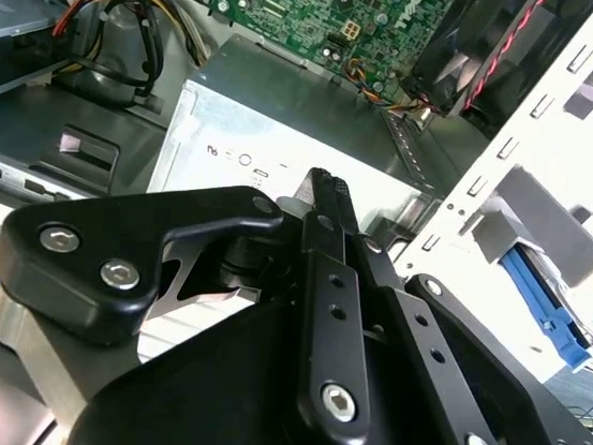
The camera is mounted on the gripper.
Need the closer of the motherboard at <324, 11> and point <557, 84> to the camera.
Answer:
point <557, 84>
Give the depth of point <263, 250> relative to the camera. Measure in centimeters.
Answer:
around 11.0cm
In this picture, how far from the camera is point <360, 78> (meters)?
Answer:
around 0.330m
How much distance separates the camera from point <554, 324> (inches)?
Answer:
around 12.2in
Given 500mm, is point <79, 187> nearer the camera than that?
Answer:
yes
